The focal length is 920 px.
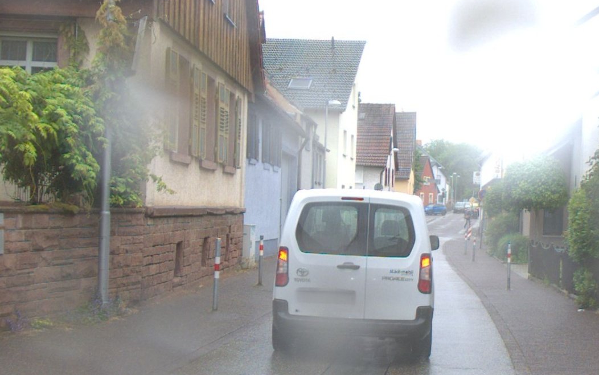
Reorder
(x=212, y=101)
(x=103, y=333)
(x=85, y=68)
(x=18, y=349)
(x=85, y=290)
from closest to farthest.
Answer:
(x=18, y=349) < (x=103, y=333) < (x=85, y=290) < (x=85, y=68) < (x=212, y=101)

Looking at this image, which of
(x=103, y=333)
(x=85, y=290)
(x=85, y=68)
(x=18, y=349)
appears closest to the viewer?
(x=18, y=349)

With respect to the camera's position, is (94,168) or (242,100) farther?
(242,100)

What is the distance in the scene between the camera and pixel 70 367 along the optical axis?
8812 mm

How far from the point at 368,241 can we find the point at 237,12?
11.2 metres

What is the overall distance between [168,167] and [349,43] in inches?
1612

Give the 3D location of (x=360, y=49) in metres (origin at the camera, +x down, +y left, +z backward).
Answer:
(-7.69, -3.58, -53.92)

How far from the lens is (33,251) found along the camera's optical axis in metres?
10.8

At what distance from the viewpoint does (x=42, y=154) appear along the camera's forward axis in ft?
36.8

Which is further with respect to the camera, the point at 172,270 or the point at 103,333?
the point at 172,270

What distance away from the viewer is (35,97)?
1083 cm

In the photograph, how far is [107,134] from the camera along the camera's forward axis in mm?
11941

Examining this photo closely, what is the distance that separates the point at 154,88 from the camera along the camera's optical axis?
13.6 metres

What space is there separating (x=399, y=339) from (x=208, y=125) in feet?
28.8

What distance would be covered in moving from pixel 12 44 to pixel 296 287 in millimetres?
6735

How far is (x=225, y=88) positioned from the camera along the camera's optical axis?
740 inches

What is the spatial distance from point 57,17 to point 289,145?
2061 cm

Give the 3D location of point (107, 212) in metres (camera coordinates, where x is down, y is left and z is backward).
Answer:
(0.31, 2.41, -12.01)

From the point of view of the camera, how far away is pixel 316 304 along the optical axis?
31.4 ft

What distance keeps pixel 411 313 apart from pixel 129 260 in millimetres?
4933

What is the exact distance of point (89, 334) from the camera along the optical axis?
11.0 m

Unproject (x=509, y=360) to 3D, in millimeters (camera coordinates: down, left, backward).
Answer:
(1830, -2323, -9997)
